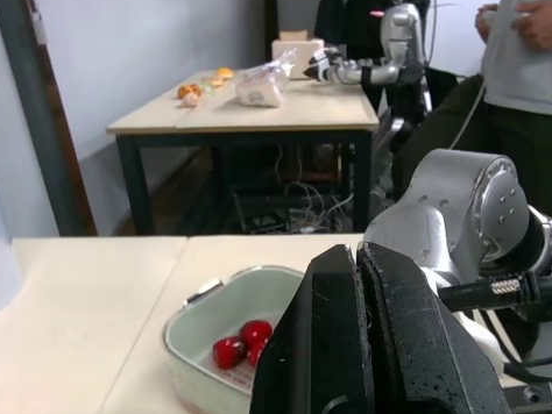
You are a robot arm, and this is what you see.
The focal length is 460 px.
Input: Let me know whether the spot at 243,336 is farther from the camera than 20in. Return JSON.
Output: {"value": false}
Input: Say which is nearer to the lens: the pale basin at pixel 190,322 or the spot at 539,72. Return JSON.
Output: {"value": "pale basin at pixel 190,322"}
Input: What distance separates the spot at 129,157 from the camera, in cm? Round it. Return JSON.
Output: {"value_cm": 136}
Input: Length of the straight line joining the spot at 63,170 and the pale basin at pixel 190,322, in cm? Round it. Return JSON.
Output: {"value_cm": 95}
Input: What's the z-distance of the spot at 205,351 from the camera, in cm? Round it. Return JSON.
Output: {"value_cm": 43}
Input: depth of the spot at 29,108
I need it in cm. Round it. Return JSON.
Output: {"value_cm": 115}
